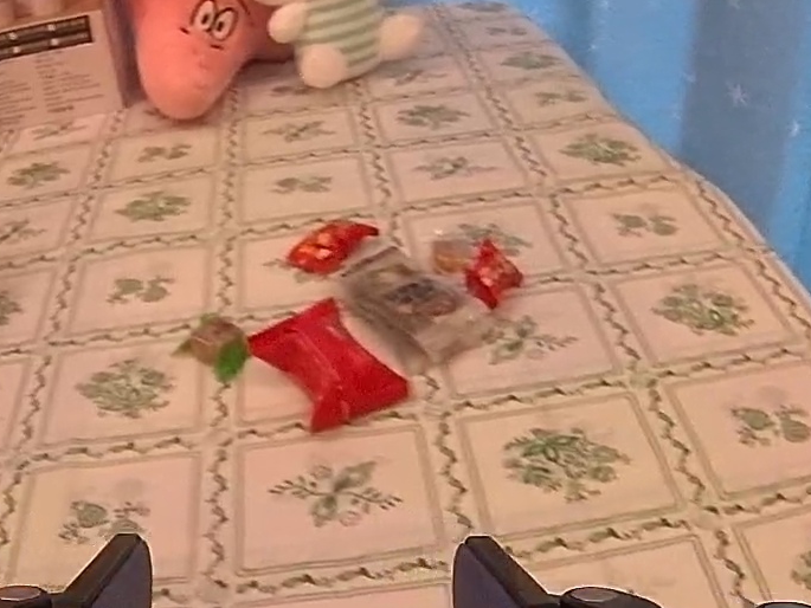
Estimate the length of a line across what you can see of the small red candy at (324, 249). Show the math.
True span ≈ 4.6 cm
Endpoints: (299, 271), (358, 221)
Span in the image = √((358 - 299)² + (271 - 221)²) = 77 px
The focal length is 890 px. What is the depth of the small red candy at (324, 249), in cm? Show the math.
Depth = focal length · true span / span in the image = 890 · 4.6 / 77 = 53.2 cm
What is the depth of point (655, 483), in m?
0.349
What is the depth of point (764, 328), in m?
0.412
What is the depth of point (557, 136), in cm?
58.7
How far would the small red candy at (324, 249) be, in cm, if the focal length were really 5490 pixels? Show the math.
Depth = focal length · true span / span in the image = 5490 · 4.6 / 77 = 328.0 cm
